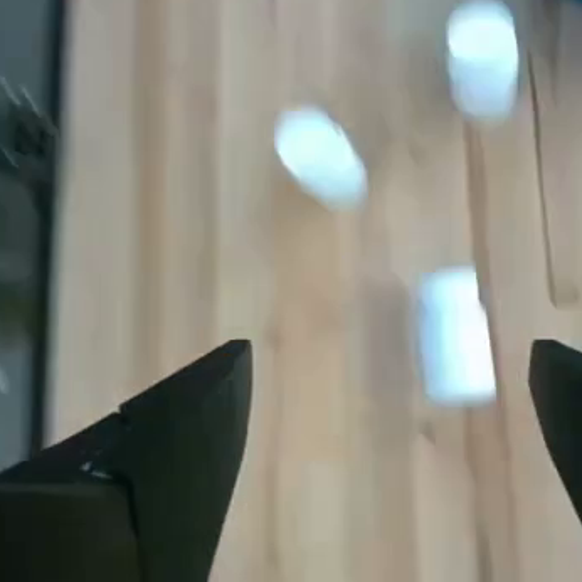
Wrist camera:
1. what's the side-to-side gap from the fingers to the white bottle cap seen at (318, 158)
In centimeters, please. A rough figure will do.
Left: 3 centimeters
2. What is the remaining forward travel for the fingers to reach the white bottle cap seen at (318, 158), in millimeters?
About 214 millimeters
